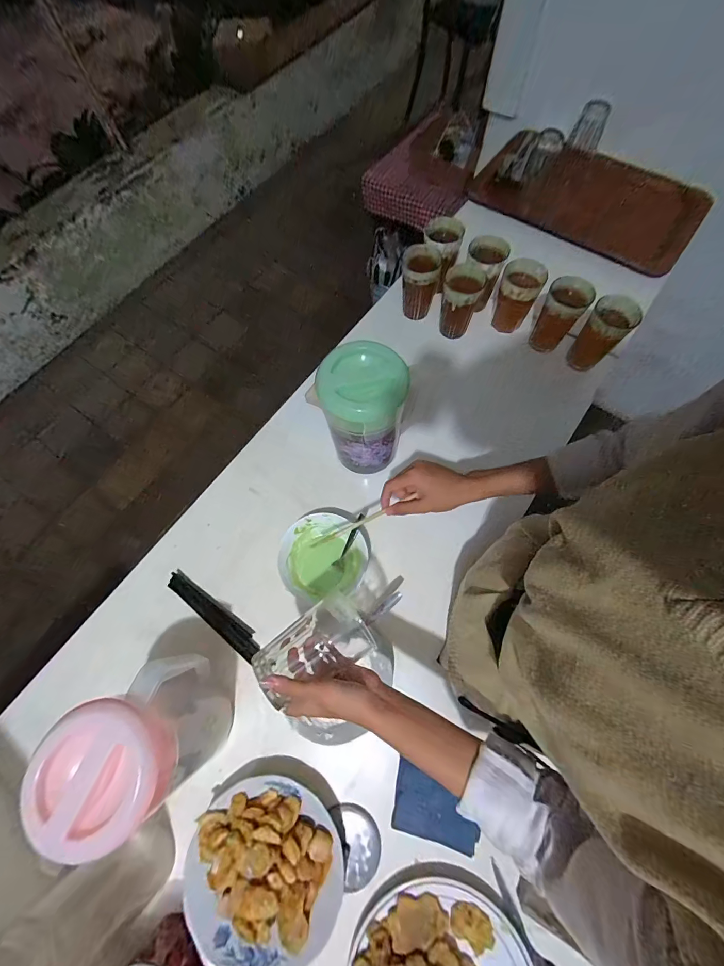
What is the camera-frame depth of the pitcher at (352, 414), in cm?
57.0
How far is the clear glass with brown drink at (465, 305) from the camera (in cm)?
72.5
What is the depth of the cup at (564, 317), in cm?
70.7
